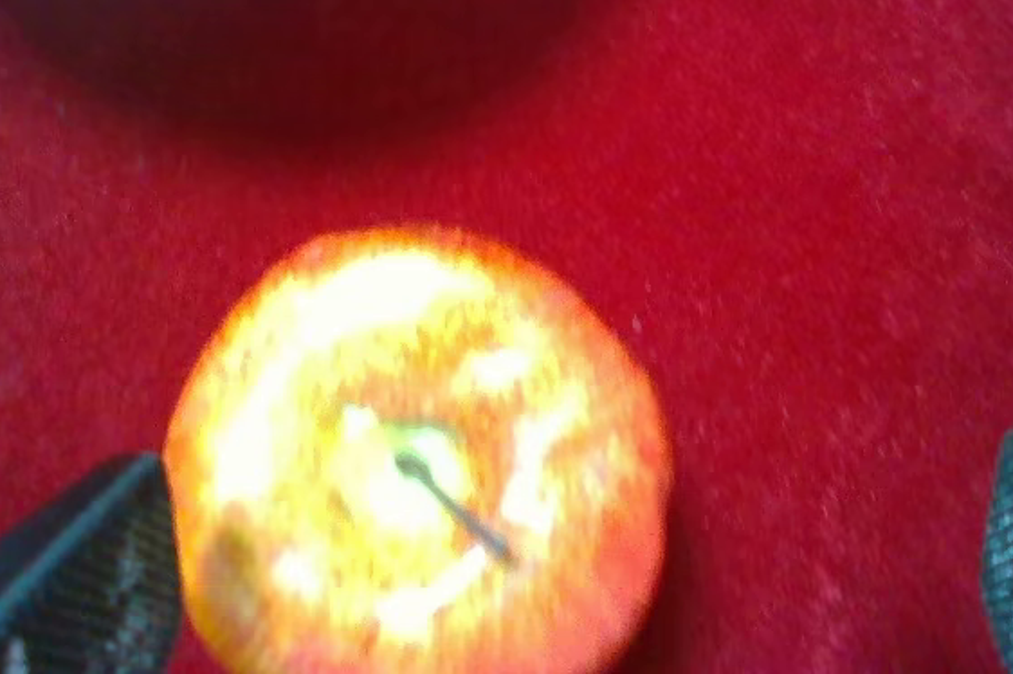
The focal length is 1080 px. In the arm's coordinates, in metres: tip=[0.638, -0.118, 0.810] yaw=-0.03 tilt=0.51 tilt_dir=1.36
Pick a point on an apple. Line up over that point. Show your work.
Apple: at (419, 460)
Going straight down, the gripper lands at: (559, 504)
Offset right in the picture ≈ -0.018 m
Offset up in the picture ≈ 0.005 m
Picture right, in the arm's axes = (cos(yaw), sin(yaw)) = (cos(-0.03), sin(-0.03)) = (1.000, -0.030)
Picture up, in the arm's axes = (-sin(yaw), cos(yaw)) = (0.030, 1.000)
Move = offset right × picture right + offset up × picture up = -0.018 × (1.000, -0.030) + 0.005 × (0.030, 1.000) = (-0.018, 0.006) m
Target = tip + move = (0.638, -0.118) + (-0.018, 0.006) = (0.620, -0.112) m
Distance to move = √((-0.018)² + 0.006²) = 0.019 m
Lined up before moving (within 0.02 m)? 0.019 < 0.02, so yes
